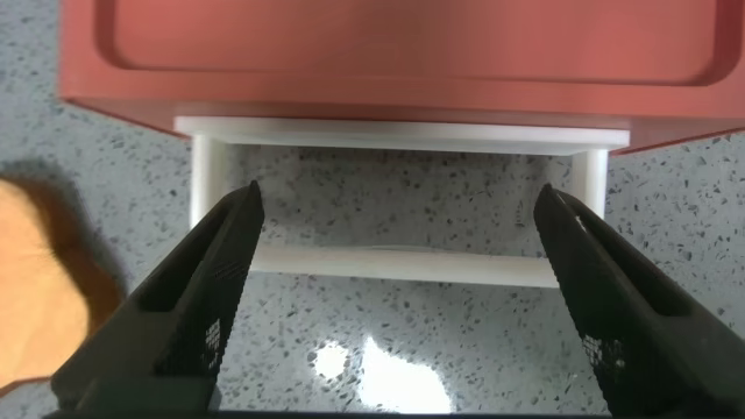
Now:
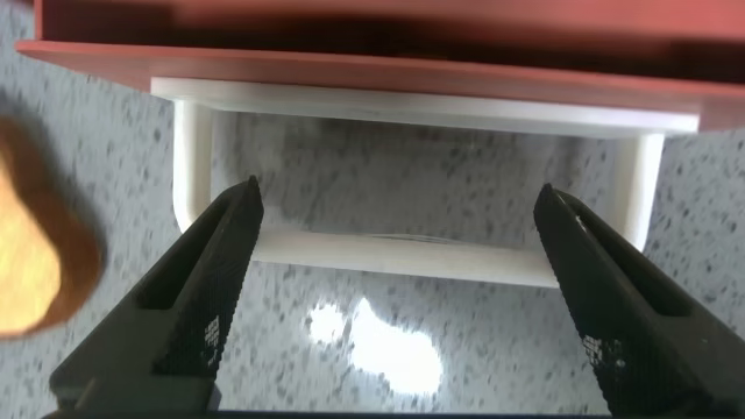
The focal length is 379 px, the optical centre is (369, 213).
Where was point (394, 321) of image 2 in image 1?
[389, 355]
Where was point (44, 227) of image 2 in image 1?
[75, 279]
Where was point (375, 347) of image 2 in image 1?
[372, 379]
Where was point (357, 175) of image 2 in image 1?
[351, 222]
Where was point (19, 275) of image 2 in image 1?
[51, 322]
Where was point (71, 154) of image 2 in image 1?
[98, 212]
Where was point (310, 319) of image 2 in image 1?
[312, 354]
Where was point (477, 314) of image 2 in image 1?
[465, 345]
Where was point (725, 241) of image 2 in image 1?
[684, 269]
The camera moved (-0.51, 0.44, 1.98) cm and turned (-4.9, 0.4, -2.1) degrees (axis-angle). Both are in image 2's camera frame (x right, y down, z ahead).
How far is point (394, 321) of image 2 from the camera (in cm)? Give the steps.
In image 1: (389, 355)
Lens distortion: small
Without the rotation = (389, 355) rotated by (4.9, -0.4, 2.1) degrees = (381, 320)
Shift in x = 381 − 394 = -13 px
Pixels from centre = 381 − 369 = 12 px
Depth = (focal length × move right − pixels from centre × move ahead) / shift = (379 × (-0.51) − 12 × 1.98) / (-13) = (-193.29 − 23.76) / (-13) = -217.05 / (-13) = 16.7 cm
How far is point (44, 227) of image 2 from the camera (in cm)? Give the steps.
In image 1: (75, 279)
Lens distortion: small
Without the rotation = (75, 279) rotated by (4.9, -0.4, 2.1) degrees = (72, 236)
Shift in x = 72 − 44 = 28 px
Pixels from centre = 72 − 369 = -297 px
Depth = (focal length × move right − pixels from centre × move ahead) / shift = (379 × (-0.51) − (-297) × 1.98) / 28 = (-193.29 − (-588.06)) / 28 = 394.77 / 28 = 14.1 cm
